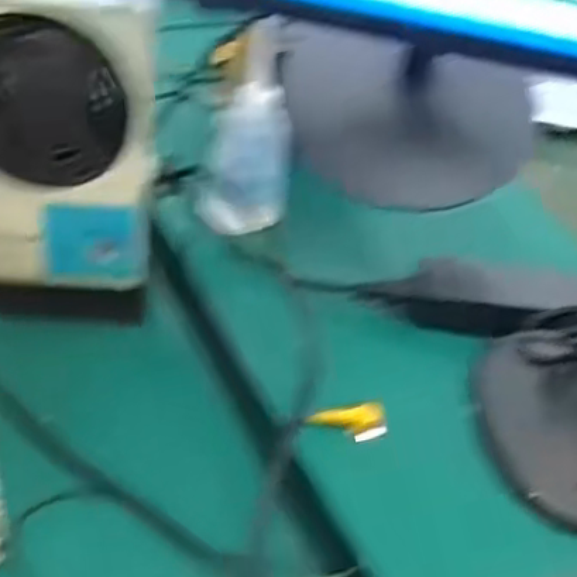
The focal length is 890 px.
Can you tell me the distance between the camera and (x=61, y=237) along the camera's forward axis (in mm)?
631

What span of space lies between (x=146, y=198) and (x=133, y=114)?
0.237ft

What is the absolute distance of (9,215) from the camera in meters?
0.62

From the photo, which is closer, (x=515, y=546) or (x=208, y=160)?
(x=515, y=546)

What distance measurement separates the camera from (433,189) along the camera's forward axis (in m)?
0.71

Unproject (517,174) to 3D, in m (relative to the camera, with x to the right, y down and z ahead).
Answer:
(0.170, -0.085, 0.682)

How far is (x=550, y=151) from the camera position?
1.06m

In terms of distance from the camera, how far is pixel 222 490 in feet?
1.76

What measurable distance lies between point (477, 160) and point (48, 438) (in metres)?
0.38

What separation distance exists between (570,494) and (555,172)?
0.58m

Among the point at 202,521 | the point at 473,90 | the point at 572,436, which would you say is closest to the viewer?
the point at 202,521

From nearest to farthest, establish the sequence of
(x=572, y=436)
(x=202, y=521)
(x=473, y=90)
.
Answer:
1. (x=202, y=521)
2. (x=572, y=436)
3. (x=473, y=90)

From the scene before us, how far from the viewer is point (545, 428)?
0.58 meters

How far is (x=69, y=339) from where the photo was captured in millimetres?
643

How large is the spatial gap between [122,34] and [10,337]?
0.755 ft

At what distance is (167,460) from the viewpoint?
555 millimetres

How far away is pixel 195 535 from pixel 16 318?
0.24m

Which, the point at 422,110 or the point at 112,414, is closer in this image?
the point at 112,414

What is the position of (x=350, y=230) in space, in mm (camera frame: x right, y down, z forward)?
(48, -45, 709)

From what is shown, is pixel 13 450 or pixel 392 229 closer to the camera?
pixel 13 450

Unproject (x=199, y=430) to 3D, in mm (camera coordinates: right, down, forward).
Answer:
(-58, 93, 578)

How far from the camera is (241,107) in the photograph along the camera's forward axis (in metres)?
0.69

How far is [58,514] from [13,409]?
0.299 ft
